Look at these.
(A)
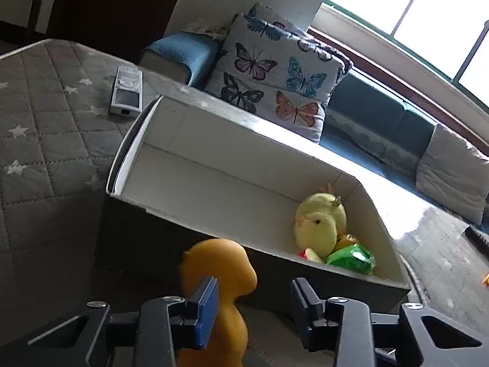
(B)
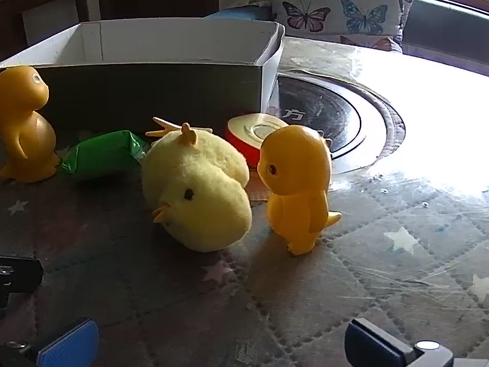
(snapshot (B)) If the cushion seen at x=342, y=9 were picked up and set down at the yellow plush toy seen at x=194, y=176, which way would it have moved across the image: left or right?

left

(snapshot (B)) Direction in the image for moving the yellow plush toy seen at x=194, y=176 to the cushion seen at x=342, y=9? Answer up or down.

up

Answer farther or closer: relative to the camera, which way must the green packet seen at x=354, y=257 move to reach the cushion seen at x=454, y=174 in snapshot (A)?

farther

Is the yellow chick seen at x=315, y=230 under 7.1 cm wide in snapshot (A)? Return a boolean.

true

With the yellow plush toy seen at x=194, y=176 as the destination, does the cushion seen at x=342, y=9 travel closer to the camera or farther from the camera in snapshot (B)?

closer

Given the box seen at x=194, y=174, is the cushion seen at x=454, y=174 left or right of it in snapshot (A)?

right

